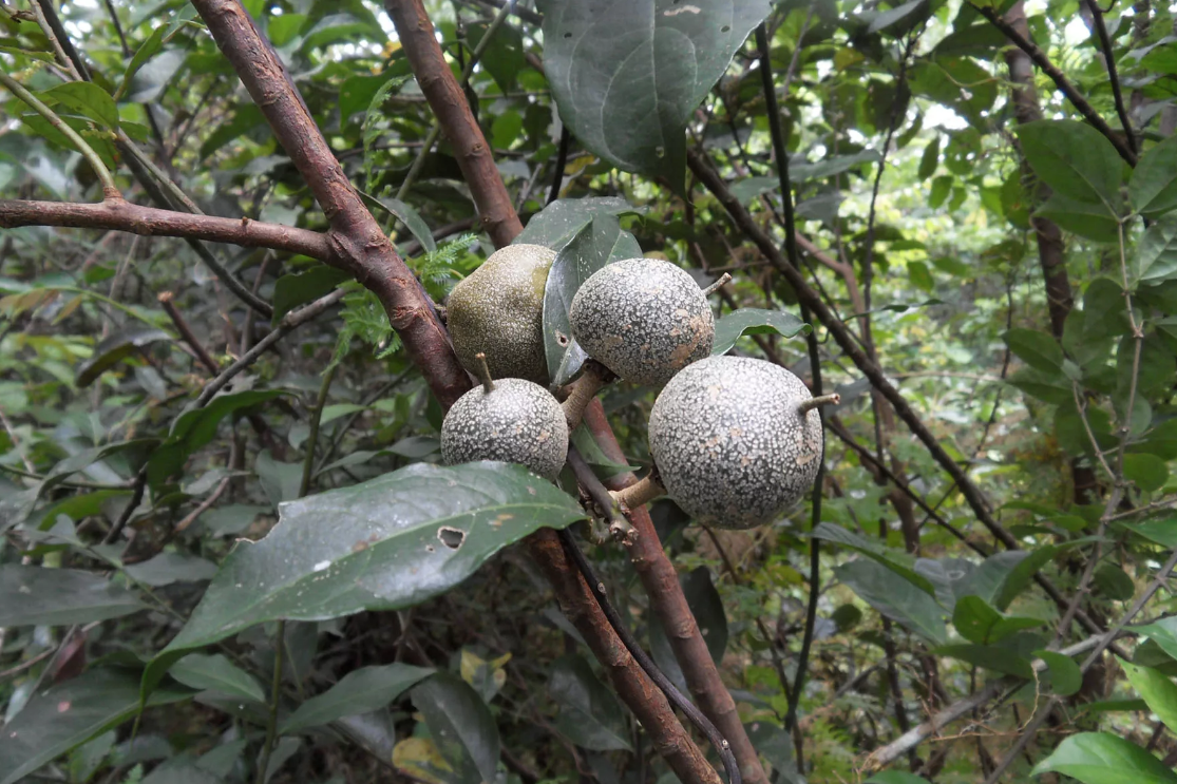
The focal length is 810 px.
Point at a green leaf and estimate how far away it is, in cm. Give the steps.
Position in the image: (374, 548)
Edges: (151, 664), (550, 484)
Span in the image = sqrt((550 - 151)**2 + (664 - 484)**2) = 438 px
Actual span ~ 11.0 cm
Depth = focal length * actual span / span in the image = 810 * 11.0 / 438 = 20.3 cm
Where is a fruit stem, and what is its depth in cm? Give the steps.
Position in the image: (584, 390)
Edges: (569, 429), (601, 364)
Span in the image = sqrt((601 - 569)**2 + (429 - 364)**2) = 72 px
Actual span ~ 2.4 cm
Depth = focal length * actual span / span in the image = 810 * 2.4 / 72 = 27.0 cm
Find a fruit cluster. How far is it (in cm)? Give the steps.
Position in the image: (640, 340)
Edges: (449, 312), (819, 460)
Span in the image = sqrt((819 - 449)**2 + (460 - 312)**2) = 399 px
Actual span ~ 11.9 cm
Depth = focal length * actual span / span in the image = 810 * 11.9 / 399 = 24.2 cm
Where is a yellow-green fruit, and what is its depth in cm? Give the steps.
Position in the image: (502, 313)
Edges: (493, 377), (514, 245)
Span in the image = sqrt((514 - 493)**2 + (377 - 245)**2) = 134 px
Actual span ~ 4.5 cm
Depth = focal length * actual span / span in the image = 810 * 4.5 / 134 = 27.2 cm
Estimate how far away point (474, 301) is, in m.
0.271
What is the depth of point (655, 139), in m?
0.275
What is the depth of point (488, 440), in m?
0.237
